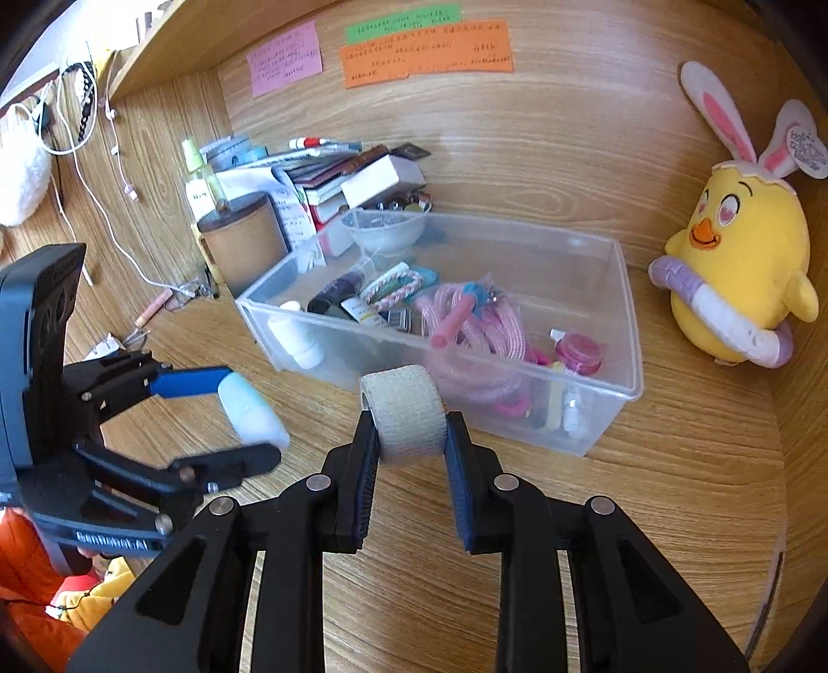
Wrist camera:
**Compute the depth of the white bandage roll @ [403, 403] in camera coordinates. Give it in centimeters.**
~11.3 cm

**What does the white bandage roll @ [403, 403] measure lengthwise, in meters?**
~0.035 m

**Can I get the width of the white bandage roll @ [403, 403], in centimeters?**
~2.5 cm

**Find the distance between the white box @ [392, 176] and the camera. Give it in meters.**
~0.303 m

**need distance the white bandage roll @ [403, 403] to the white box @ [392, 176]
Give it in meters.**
~0.274 m

